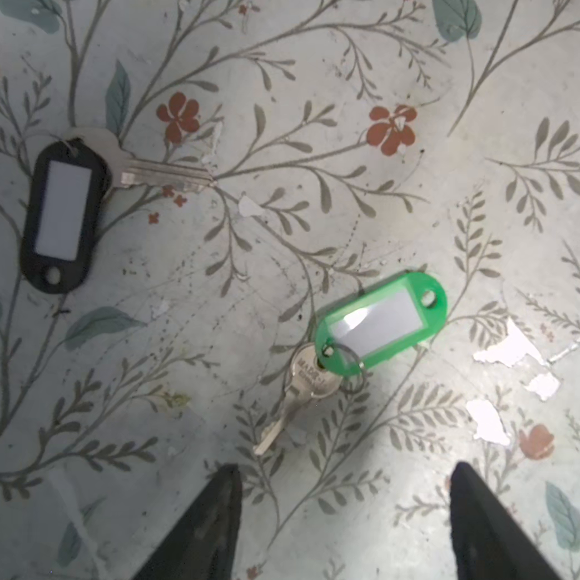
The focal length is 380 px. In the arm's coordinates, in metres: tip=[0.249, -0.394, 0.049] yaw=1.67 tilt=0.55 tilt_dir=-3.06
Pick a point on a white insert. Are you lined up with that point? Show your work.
White insert: pixel (56, 214)
Where the gripper would land: (337, 437)
Error right in the image ~ -0.095 m
Error up in the image ~ 0.072 m
Image right, in the arm's axes = (cos(yaw), sin(yaw)) = (cos(1.67), sin(1.67)) = (-0.099, 0.995)
Image up, in the arm's axes = (-sin(yaw), cos(yaw)) = (-0.995, -0.099)
Move = error right * image right + error up * image up = -0.095 * (-0.099, 0.995) + 0.072 * (-0.995, -0.099) = (-0.062, -0.102) m
Target = tip + move = (0.249, -0.394) + (-0.062, -0.102) = (0.187, -0.496) m
Length of the move = sqrt((-0.062)**2 + (-0.102)**2) = 0.119 m
Lined up (within 0.02 m)? 0.119 >= 0.02, so no
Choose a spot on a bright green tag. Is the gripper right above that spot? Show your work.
Bright green tag: pixel (381, 321)
Where the gripper would land: (337, 437)
Error right in the image ~ 0.015 m
Error up in the image ~ 0.038 m
Image right, in the arm's axes = (cos(yaw), sin(yaw)) = (cos(1.67), sin(1.67)) = (-0.099, 0.995)
Image up, in the arm's axes = (-sin(yaw), cos(yaw)) = (-0.995, -0.099)
Move = error right * image right + error up * image up = 0.015 * (-0.099, 0.995) + 0.038 * (-0.995, -0.099) = (-0.039, 0.011) m
Target = tip + move = (0.249, -0.394) + (-0.039, 0.011) = (0.210, -0.383) m
Length of the move = sqrt((-0.039)**2 + 0.011**2) = 0.041 m
Lined up (within 0.02 m)? 0.041 >= 0.02, so no
